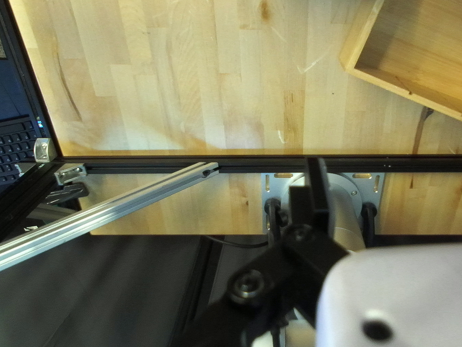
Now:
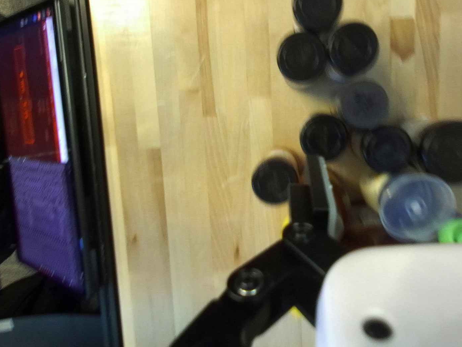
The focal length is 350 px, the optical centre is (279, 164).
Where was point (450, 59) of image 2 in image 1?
out of view
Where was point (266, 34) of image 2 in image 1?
out of view
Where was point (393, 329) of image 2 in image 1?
on the gripper
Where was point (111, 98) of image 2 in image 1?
out of view
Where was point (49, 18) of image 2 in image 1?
out of view
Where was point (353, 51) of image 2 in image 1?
out of view
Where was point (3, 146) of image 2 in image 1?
out of view
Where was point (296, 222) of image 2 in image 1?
on the gripper
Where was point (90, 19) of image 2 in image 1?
out of view
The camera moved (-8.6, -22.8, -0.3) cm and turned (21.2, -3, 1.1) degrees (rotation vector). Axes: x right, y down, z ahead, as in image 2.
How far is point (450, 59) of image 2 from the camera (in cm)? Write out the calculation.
Same point in image 1: out of view, so can't triangulate
Estimated depth ≈ 40.7 cm
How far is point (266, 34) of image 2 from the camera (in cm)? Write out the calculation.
Same point in image 1: out of view, so can't triangulate
Estimated depth ≈ 41.2 cm
